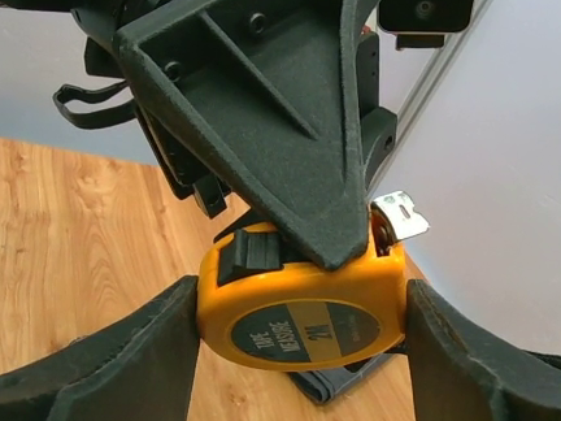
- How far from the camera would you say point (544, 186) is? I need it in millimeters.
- About 711 mm
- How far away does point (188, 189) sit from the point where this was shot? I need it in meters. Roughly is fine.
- About 0.19 m
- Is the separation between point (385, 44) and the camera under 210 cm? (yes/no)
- Yes
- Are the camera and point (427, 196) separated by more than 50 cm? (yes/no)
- Yes
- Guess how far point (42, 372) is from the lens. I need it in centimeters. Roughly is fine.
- About 8 cm
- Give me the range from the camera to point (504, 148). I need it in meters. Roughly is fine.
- About 0.78 m
